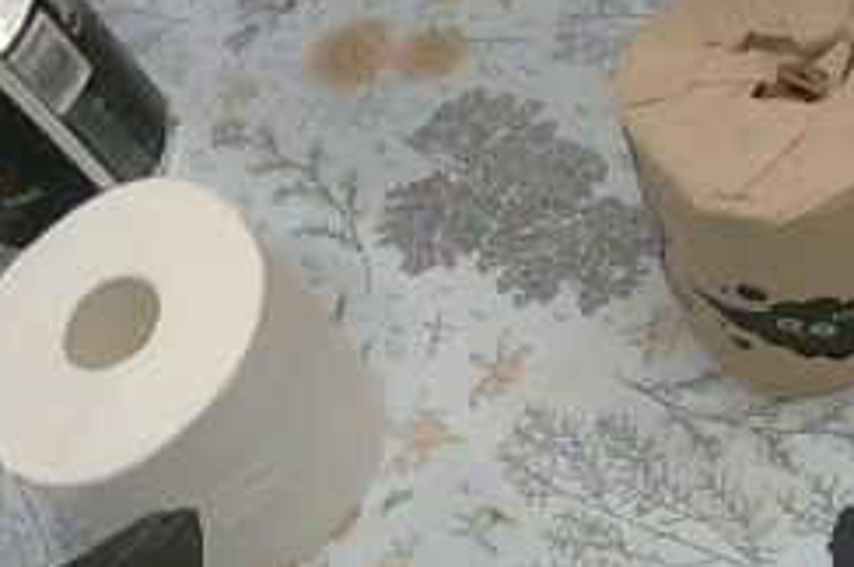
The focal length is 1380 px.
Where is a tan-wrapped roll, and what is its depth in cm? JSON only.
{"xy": [810, 89], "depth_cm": 39.2}
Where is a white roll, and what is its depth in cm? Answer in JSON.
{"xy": [155, 365], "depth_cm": 42.4}
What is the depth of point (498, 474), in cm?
48.6
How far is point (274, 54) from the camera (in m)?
0.623
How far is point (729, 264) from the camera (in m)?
0.402
